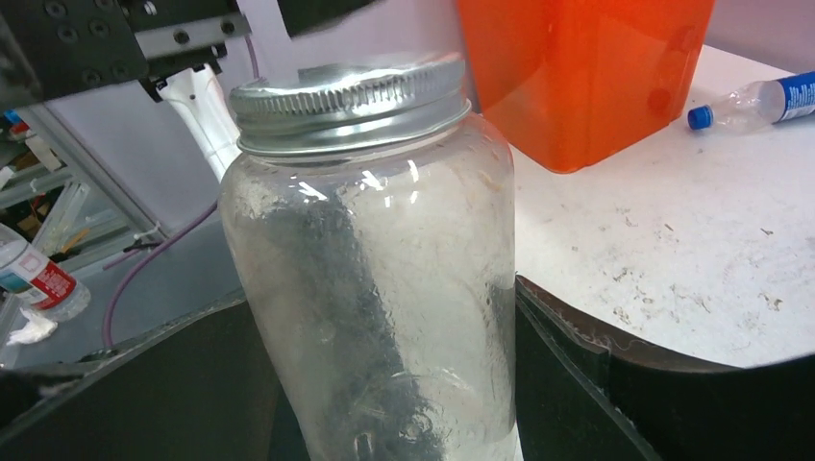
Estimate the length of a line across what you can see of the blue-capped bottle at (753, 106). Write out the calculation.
True span ~ 5.9 cm
Edge pixels: (747, 85), (760, 127)
Span in the image = sqrt((760 - 747)**2 + (127 - 85)**2) = 44 px
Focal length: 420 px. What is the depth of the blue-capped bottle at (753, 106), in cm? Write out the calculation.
Distance = focal length * true span / span in the image = 420 * 5.9 / 44 = 56.3 cm
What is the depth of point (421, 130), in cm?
7.7
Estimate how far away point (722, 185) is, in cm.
50.8
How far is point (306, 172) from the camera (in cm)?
7.7
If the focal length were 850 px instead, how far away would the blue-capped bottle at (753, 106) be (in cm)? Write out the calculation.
Distance = focal length * true span / span in the image = 850 * 5.9 / 44 = 114.0 cm
